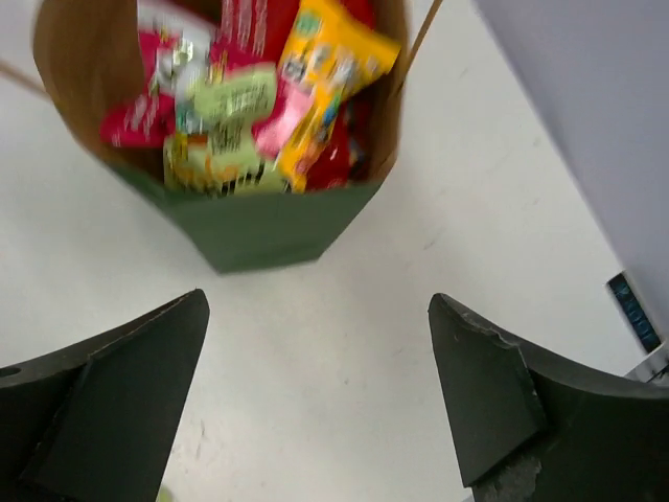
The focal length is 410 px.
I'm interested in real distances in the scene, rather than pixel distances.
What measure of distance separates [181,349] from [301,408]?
1.152ft

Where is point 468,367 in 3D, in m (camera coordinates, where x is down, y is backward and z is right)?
(0.029, -0.107, 0.035)

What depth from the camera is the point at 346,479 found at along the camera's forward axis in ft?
1.471

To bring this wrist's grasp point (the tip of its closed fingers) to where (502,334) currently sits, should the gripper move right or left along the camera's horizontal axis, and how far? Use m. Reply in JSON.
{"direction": "right", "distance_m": 0.049}

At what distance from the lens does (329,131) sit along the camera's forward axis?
240mm

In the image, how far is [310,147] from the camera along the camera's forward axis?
0.235 metres

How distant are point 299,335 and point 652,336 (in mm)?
465

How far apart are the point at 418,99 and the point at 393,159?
33.4cm

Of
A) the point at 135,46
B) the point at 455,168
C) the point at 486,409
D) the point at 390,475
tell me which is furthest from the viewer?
the point at 455,168

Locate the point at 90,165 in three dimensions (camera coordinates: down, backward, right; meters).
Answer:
(-0.098, -0.436, -0.263)

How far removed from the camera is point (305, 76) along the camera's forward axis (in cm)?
22.3

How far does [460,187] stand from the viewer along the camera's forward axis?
0.507 m

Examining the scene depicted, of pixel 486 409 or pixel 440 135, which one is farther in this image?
pixel 440 135

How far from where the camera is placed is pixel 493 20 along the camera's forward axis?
540 mm

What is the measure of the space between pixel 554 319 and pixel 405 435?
23.7 centimetres

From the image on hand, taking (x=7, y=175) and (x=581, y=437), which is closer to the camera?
(x=581, y=437)

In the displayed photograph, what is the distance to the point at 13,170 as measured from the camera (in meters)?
0.424

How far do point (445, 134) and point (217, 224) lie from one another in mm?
363

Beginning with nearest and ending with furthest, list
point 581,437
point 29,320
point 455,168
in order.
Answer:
point 581,437 < point 29,320 < point 455,168

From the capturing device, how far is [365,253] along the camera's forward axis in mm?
478

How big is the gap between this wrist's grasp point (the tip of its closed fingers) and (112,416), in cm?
7.7

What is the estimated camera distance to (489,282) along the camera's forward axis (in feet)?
1.643

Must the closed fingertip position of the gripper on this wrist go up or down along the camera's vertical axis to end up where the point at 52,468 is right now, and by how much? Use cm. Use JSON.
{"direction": "down", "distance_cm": 2.0}

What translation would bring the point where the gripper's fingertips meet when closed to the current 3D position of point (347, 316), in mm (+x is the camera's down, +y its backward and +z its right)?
(51, -318, 21)

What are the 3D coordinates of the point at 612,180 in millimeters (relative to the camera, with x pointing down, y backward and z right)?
(-98, -519, 355)

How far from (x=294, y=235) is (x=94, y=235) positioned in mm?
255

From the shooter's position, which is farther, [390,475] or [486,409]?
[390,475]
